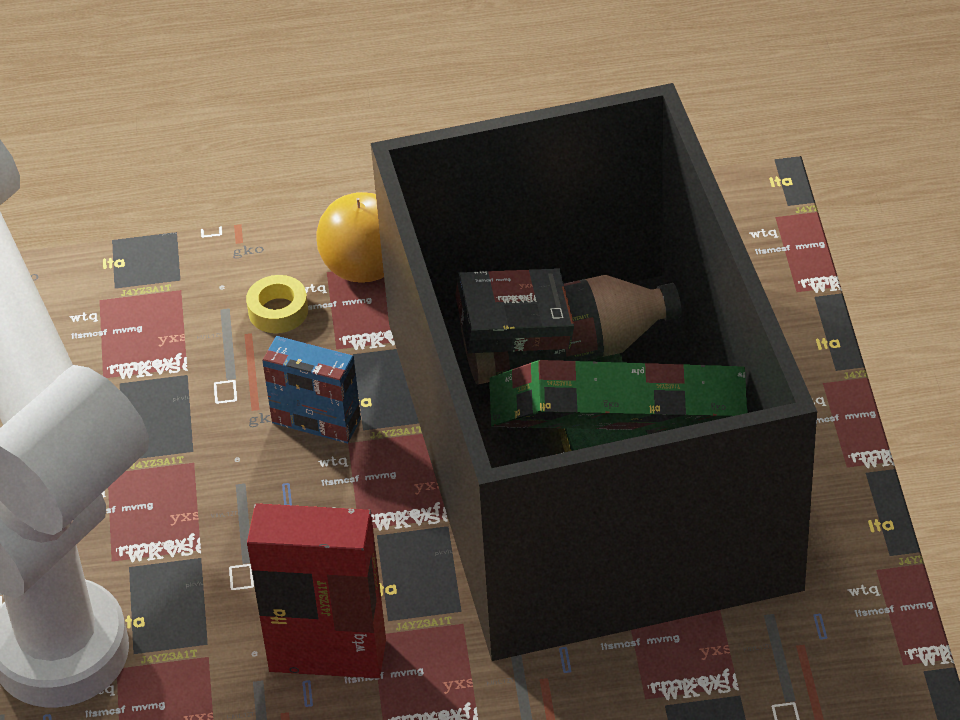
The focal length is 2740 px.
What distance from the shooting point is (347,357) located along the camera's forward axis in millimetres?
2288

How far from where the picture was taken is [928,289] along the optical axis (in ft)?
11.882

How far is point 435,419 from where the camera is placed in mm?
2211

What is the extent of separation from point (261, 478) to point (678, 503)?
1.330ft

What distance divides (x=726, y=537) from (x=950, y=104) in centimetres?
186.2

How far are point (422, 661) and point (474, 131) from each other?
1.443 ft

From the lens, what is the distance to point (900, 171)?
3.774 metres

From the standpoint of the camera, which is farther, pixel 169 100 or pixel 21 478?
pixel 169 100

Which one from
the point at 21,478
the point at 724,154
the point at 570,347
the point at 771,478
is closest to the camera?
the point at 21,478

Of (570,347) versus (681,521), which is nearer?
(681,521)

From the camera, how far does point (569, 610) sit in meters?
2.149

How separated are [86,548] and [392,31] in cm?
187.3

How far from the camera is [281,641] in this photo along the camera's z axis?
214.2 centimetres

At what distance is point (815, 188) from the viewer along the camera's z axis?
3759 mm

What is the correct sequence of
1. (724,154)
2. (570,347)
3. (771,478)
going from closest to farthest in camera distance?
(771,478)
(570,347)
(724,154)

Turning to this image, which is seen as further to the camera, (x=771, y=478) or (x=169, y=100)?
(x=169, y=100)

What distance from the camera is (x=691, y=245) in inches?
90.43

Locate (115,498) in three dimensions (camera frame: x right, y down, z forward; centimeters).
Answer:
(-30.7, 11.7, 230.4)

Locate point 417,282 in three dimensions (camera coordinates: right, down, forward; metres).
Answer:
(-0.049, -0.061, 2.152)

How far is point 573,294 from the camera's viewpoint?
229.1 centimetres

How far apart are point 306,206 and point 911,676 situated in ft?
5.887

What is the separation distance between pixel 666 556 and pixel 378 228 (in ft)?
1.489

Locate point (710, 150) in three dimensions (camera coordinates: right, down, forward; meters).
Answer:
(0.321, -0.292, 3.819)
